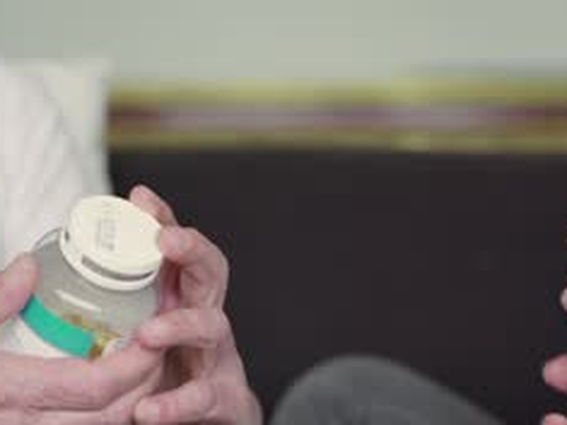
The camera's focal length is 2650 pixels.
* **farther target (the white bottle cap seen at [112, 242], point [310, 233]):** point [310, 233]
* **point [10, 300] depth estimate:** 3.8 ft
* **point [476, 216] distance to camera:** 5.7 ft
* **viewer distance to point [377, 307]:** 5.7 ft
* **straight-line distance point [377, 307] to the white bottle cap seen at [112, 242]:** 2.0 ft
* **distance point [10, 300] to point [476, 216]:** 2.1 ft
